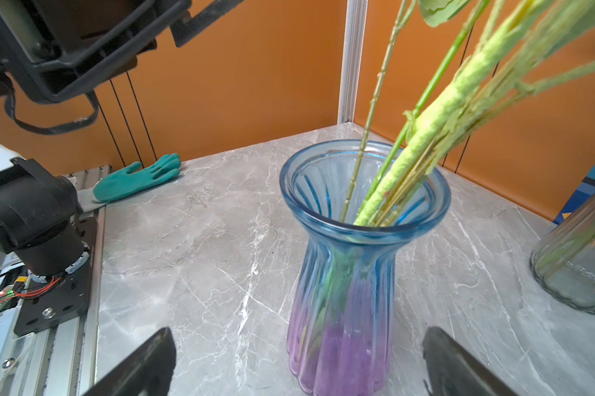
**Question:** Give me the range from the camera to the vase located at column 343, row 311.
**Answer:** 178 mm

**Question:** gripper to the vase located at column 343, row 311: go left or go right?
**Answer:** right

